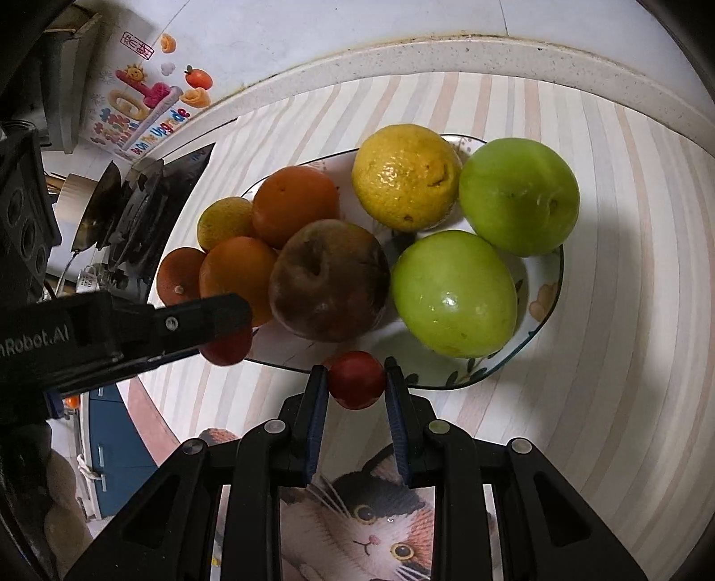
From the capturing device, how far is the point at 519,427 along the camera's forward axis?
0.121 metres

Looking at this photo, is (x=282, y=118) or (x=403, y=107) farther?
(x=282, y=118)

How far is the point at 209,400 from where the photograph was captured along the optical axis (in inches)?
9.01

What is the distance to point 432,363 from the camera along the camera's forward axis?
13.2 centimetres

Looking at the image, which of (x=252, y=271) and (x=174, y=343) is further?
(x=252, y=271)

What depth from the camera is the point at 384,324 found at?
16.1 centimetres

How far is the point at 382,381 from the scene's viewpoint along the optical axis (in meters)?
0.113

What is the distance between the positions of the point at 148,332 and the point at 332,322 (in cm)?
7.8

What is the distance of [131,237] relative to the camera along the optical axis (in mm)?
345

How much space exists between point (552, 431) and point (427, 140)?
0.544 feet

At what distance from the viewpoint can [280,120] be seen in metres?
0.297

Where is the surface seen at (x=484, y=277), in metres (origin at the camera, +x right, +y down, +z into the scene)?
(0.049, -0.010, 0.098)

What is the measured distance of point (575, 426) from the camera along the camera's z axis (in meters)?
0.105

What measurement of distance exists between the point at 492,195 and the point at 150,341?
5.41 inches

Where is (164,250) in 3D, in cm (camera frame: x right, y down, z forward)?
(-29.7, -8.3, 35.1)

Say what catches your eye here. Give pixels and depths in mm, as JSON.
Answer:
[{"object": "brownish apple", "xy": [329, 279], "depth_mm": 121}]

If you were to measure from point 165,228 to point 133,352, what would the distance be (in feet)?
1.332
